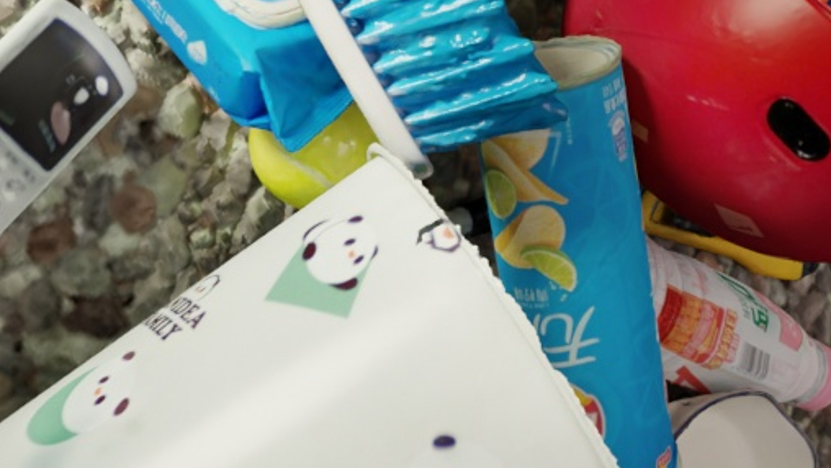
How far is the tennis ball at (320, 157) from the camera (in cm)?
69.5
